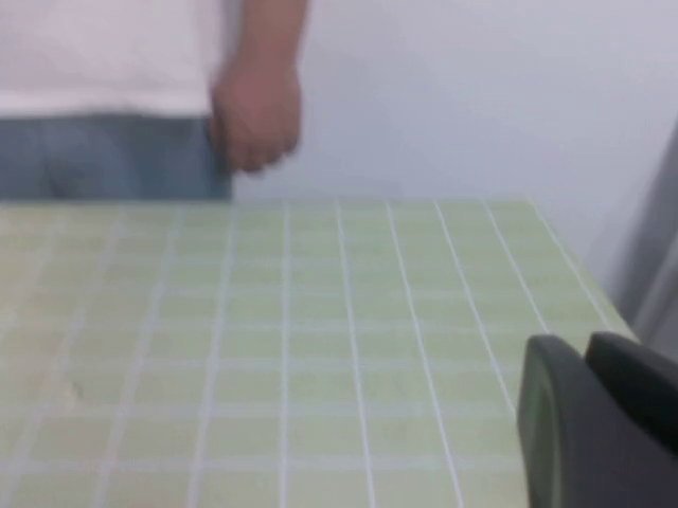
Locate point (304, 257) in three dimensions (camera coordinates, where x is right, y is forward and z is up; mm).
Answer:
(-28, 548, 9)

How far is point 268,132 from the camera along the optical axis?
1.961ft

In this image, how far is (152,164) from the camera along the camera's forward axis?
2.006 ft

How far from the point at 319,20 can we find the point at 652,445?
0.617m

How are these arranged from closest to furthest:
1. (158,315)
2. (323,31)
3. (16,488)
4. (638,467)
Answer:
(638,467) → (16,488) → (158,315) → (323,31)

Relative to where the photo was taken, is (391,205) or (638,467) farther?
(391,205)

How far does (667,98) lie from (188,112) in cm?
51.0

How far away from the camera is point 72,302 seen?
47.5cm

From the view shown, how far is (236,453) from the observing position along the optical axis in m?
0.378

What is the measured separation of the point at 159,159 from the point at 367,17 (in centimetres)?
24.5

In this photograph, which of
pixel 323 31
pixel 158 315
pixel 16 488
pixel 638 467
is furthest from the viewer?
pixel 323 31

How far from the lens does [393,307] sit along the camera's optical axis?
1.644ft

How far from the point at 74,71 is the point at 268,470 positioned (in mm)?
368

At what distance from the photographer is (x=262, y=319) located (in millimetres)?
477

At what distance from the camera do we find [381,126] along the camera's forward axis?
703 mm

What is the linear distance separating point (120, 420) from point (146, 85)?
0.294m

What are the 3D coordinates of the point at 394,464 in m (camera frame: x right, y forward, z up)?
(0.034, 0.380, -0.116)

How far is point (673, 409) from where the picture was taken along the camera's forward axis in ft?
0.296

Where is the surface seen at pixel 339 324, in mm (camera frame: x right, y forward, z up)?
(2, 479, -42)

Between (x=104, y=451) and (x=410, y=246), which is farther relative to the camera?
(x=410, y=246)

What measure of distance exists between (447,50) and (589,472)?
2.093ft

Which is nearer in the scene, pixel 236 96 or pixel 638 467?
pixel 638 467

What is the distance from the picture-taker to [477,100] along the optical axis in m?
0.692
